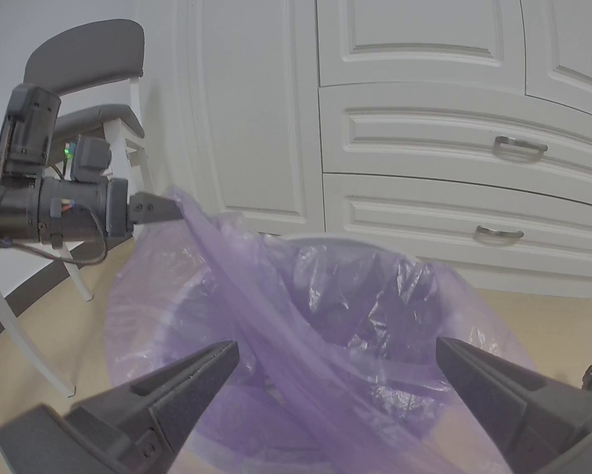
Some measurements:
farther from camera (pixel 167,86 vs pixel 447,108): Pixel 167,86
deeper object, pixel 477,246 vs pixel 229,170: Pixel 229,170
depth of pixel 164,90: 0.575 metres
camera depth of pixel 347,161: 0.425 metres
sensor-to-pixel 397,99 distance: 0.322 metres
